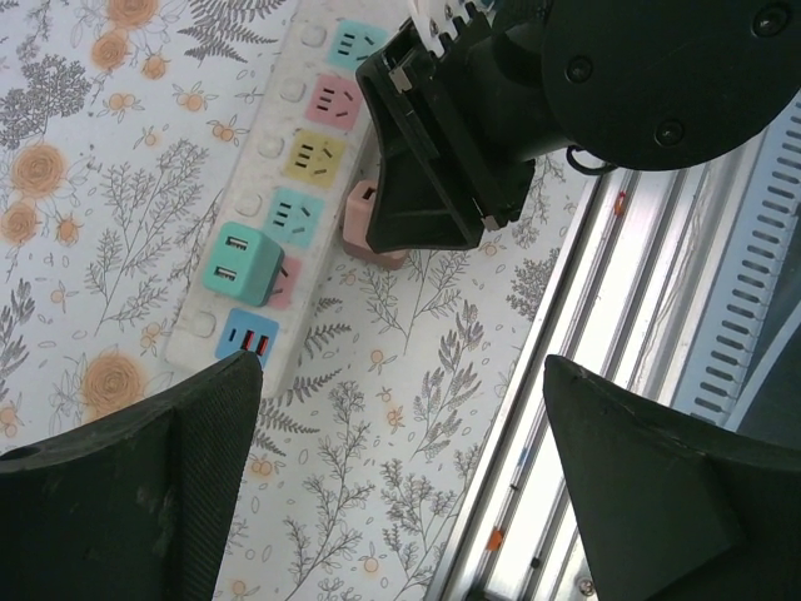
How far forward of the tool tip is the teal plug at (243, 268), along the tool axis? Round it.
10 centimetres
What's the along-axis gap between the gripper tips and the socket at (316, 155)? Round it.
20 centimetres
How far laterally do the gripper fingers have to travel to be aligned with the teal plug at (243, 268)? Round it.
left 9 centimetres
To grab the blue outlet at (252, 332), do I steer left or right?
left
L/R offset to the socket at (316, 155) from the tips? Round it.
left 6 centimetres
